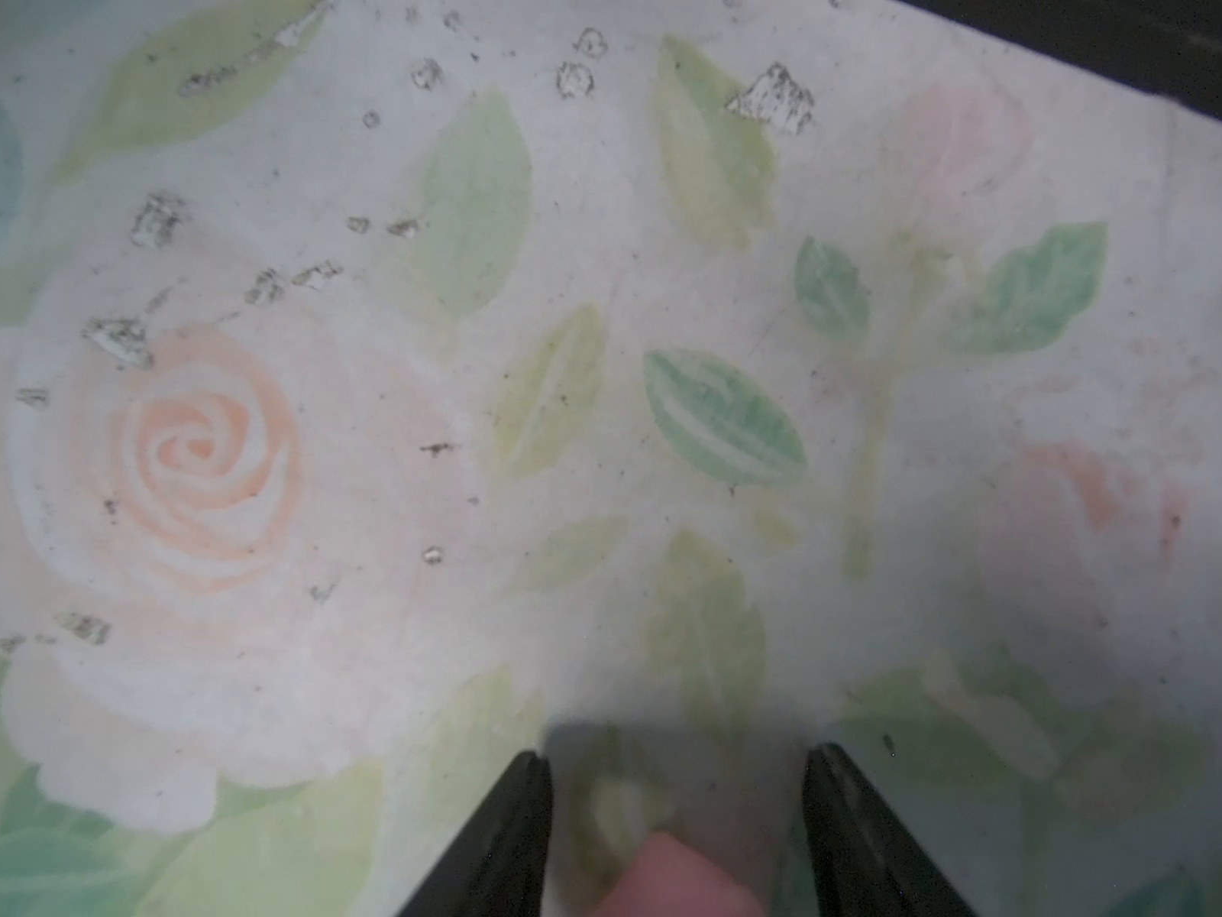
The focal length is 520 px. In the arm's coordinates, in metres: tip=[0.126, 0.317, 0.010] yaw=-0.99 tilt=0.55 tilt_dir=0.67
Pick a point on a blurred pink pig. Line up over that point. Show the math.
Blurred pink pig: pixel (677, 877)
Where the gripper would land: (665, 763)
Error right in the picture ≈ 0.003 m
Error up in the picture ≈ -0.020 m
Picture right, in the arm's axes = (cos(yaw), sin(yaw)) = (cos(-0.99), sin(-0.99)) = (0.549, -0.836)
Picture up, in the arm's axes = (-sin(yaw), cos(yaw)) = (0.836, 0.549)
Move = error right × picture right + error up × picture up = 0.003 × (0.549, -0.836) + (-0.020) × (0.836, 0.549) = (-0.015, -0.013) m
Goal = tip + move = (0.126, 0.317) + (-0.015, -0.013) = (0.111, 0.304) m
Distance to move = √((-0.015)² + (-0.013)²) = 0.01985 m
Lined up before moving (within 0.02 m)? 0.01985 < 0.02, so yes
